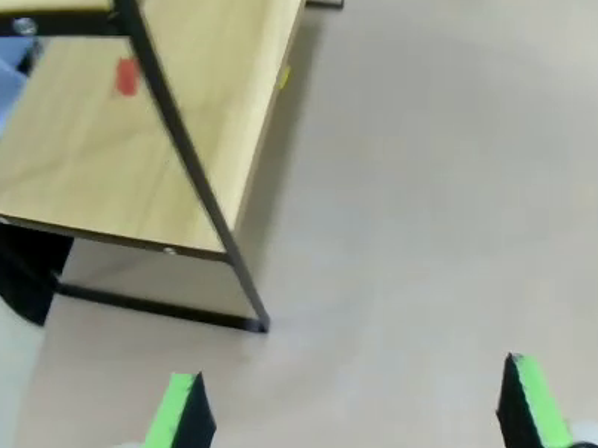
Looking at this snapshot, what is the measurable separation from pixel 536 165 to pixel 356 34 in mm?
251

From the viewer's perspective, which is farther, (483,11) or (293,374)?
(483,11)

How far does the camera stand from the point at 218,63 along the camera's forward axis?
364 millimetres

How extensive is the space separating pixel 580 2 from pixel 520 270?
16.43 inches

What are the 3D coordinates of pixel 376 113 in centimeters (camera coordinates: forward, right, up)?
(53.6, 7.8, 11.4)

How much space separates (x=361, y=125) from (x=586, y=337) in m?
0.30

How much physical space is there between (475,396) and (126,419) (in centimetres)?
28.8

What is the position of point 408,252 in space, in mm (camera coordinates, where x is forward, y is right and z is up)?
(465, 97, -25)

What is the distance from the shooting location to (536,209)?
47.5 centimetres

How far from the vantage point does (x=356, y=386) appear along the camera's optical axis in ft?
1.36

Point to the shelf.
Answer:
(180, 76)

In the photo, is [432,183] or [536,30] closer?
[432,183]

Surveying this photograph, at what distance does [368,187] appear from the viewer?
1.630 ft

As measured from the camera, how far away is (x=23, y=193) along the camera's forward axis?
1.074 ft

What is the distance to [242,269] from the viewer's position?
12.75 inches

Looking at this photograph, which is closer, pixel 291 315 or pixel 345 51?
pixel 291 315

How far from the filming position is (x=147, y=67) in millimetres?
164

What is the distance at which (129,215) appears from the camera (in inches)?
12.31
